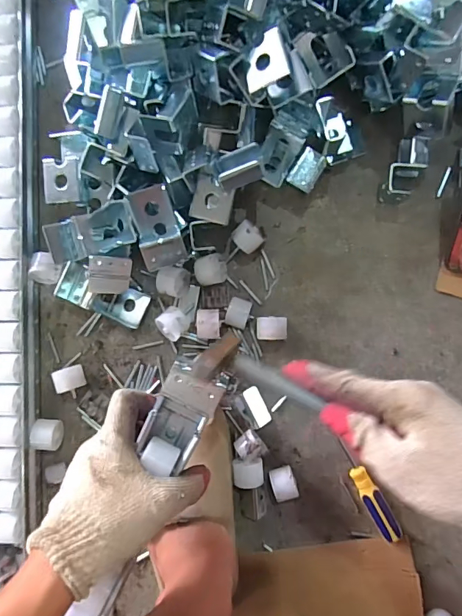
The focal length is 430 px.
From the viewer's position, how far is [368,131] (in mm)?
520

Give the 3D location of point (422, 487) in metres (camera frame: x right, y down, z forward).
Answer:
(0.113, 0.106, 0.252)

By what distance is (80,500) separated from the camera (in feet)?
0.979

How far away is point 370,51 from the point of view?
0.458m

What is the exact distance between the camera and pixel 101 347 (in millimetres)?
523

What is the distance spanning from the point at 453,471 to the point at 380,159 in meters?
0.381

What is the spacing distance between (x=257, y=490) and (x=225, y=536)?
71 mm

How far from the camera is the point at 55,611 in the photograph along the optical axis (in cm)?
26.6

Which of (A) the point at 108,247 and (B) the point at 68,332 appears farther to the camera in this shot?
(B) the point at 68,332

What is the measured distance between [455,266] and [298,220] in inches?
7.36

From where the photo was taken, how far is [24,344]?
49.6 centimetres

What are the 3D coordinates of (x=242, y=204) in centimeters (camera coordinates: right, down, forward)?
(1.4, -12.6, 52.2)

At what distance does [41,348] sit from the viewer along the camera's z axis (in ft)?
1.723

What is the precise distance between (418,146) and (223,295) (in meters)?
0.274

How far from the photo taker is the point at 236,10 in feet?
1.290

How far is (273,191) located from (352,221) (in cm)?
10.2

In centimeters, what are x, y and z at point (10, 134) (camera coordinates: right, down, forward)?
(-25.5, -20.1, 49.5)

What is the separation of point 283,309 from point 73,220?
25.6 cm

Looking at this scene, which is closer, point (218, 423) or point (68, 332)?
point (218, 423)

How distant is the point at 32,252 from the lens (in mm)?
510
